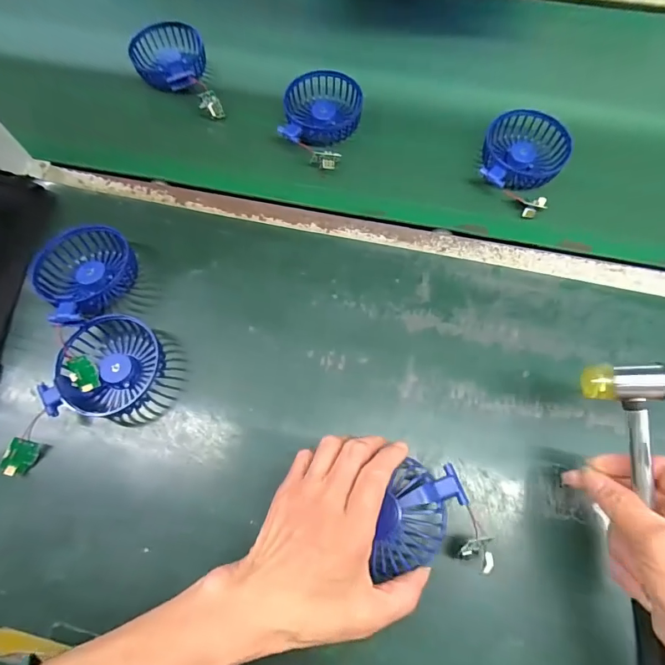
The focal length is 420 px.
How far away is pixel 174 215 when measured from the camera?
448 mm

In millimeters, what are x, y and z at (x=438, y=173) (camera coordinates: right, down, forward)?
(118, -177, 466)

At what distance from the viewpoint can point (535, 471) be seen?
0.351m

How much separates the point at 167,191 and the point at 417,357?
1.061 ft

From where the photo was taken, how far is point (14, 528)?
0.344 m

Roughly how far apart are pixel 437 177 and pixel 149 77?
364mm

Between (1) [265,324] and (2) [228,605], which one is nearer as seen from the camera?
(2) [228,605]

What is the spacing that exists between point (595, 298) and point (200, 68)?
20.51 inches

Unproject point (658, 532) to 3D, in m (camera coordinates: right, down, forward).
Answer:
(0.193, 0.118, 0.247)

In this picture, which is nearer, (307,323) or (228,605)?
(228,605)

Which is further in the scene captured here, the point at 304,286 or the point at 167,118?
the point at 167,118

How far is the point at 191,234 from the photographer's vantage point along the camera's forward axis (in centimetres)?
44.1

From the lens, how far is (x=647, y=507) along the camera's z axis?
0.264 m

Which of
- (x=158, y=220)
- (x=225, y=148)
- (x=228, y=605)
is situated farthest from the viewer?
(x=225, y=148)

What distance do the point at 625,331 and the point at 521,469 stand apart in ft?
0.536

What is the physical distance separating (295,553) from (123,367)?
22.3 cm

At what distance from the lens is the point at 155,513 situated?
1.134 feet

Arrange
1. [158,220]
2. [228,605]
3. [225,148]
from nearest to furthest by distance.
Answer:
1. [228,605]
2. [158,220]
3. [225,148]

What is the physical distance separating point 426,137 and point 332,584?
444 millimetres

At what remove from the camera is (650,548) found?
246mm

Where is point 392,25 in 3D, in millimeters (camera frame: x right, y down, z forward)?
(79, -408, 555)

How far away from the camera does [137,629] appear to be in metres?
0.265

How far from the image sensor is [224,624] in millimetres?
255
